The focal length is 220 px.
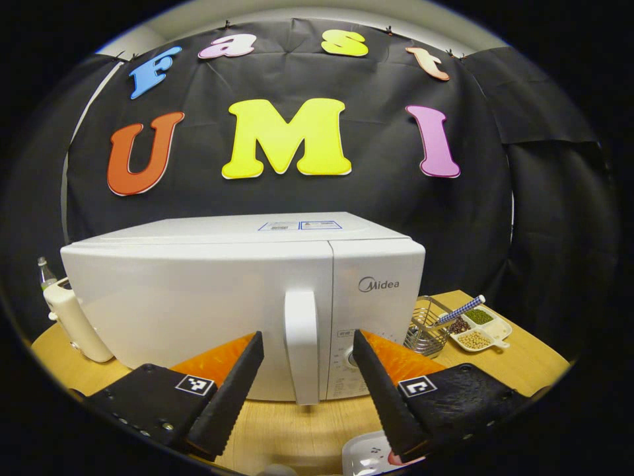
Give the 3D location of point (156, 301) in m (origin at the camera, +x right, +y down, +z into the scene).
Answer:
(-0.132, 0.058, 0.130)

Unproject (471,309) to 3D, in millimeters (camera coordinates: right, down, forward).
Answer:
(220, 113, 225)

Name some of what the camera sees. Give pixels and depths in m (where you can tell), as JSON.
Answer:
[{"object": "white microwave", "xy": [204, 298], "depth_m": 0.133}, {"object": "food tray", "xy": [364, 457]}, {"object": "wooden bench", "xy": [284, 430]}]

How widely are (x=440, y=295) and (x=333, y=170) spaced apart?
0.48 m

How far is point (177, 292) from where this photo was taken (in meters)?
0.13

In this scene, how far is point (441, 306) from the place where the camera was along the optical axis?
0.940ft

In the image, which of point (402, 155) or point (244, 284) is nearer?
point (244, 284)

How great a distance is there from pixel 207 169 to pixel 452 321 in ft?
2.12

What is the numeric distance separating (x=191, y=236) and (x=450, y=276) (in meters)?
0.71

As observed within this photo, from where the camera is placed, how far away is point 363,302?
146 millimetres

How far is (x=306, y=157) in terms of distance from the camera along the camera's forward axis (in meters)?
0.51

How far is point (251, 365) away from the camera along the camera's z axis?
0.10m

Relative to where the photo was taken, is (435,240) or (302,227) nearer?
(302,227)

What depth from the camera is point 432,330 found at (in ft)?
0.82

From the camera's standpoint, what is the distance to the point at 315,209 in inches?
21.03

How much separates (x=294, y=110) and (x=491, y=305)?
3.551ft

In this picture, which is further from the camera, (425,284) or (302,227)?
(425,284)

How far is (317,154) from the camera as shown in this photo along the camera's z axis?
51.5 cm
